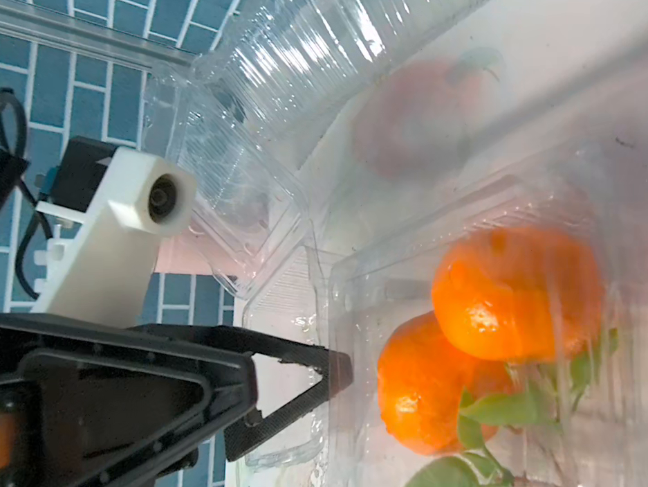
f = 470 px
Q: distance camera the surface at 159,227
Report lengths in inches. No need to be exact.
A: 9 in.
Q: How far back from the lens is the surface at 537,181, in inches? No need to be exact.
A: 8 in.
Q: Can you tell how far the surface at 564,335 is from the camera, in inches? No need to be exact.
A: 6 in.
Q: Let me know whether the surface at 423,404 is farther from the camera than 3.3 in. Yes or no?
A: Yes.
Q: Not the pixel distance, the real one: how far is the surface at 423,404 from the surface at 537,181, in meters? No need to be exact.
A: 0.11 m.
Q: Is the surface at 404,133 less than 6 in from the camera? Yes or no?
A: No.
